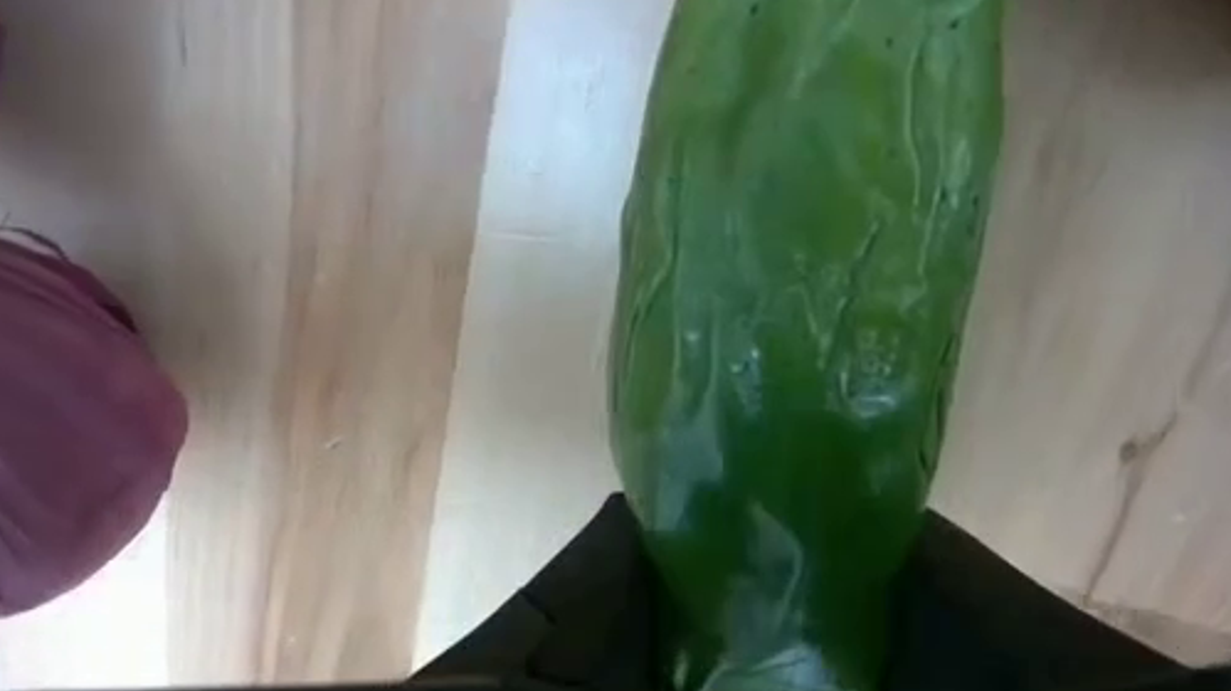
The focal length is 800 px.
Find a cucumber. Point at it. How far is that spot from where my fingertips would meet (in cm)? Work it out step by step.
Where the fingertips would meet: at (744, 530), depth ≈ 11.0 cm
Cucumber: at (812, 331), depth ≈ 7.5 cm
Forward = object depth − fingertip depth = 7.5 − 11.0 = -3.5 cm
Right of the fingertips ≈ 0.3 cm
Down from the fingertips ≈ -2.5 cm
Straight-line distance = √(forward² + right² + down²) = √((-3.5)² + 0.3² + (-2.5)²) = 4.3 cm
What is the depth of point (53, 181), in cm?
11.3
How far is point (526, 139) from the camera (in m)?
0.105
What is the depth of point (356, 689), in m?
0.036
